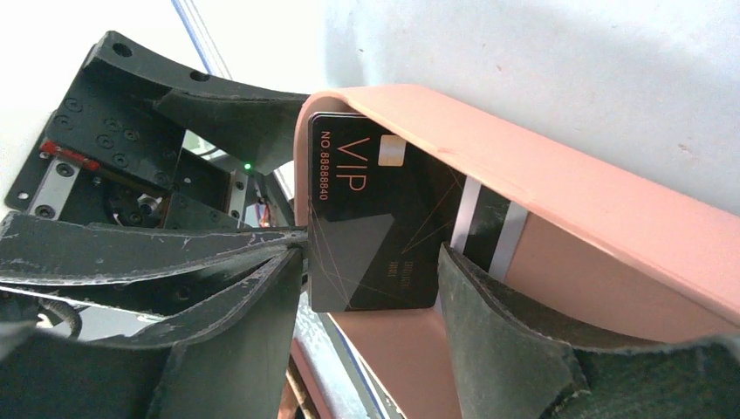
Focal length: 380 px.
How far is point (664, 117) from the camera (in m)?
0.081
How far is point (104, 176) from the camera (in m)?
0.169
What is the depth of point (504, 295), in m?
0.094
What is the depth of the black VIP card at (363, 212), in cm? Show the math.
Real span: about 5.3 cm
Opposite edges: (310, 212), (456, 213)
Span in pixels = sqrt((456 - 310)^2 + (213 - 212)^2) = 146 px
Depth = focal length * real span / span in pixels = 380 * 5.3 / 146 = 13.8 cm
